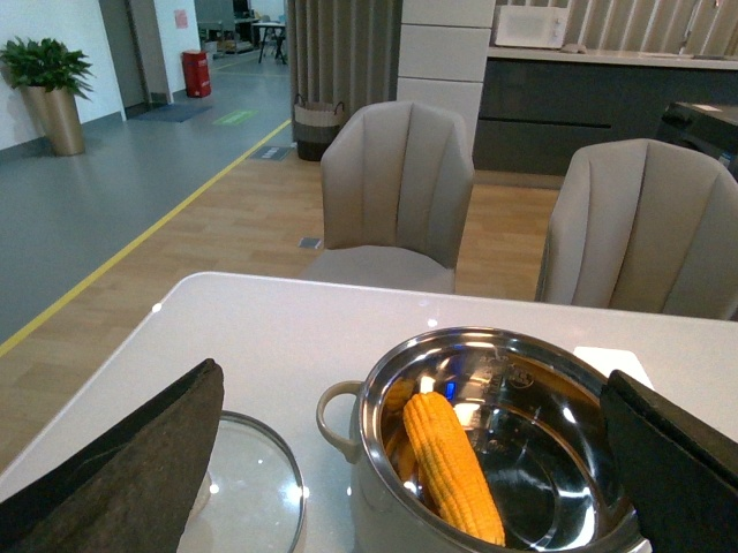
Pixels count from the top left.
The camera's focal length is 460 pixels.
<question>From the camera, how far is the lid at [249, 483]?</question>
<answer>18.7 inches.</answer>
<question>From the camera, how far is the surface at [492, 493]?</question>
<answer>17.1 inches.</answer>
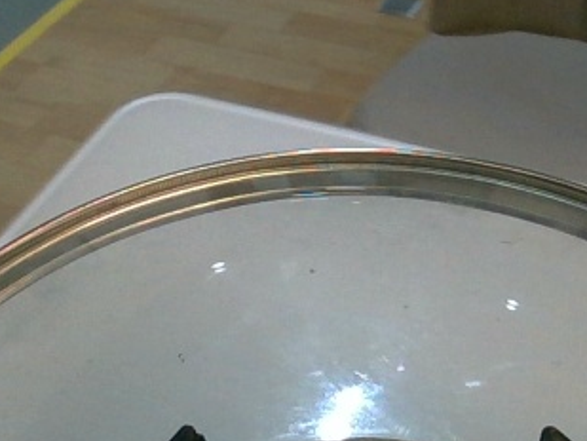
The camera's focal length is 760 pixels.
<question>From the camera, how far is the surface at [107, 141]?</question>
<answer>24.8 inches.</answer>
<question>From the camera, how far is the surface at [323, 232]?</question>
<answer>7.3 inches.</answer>
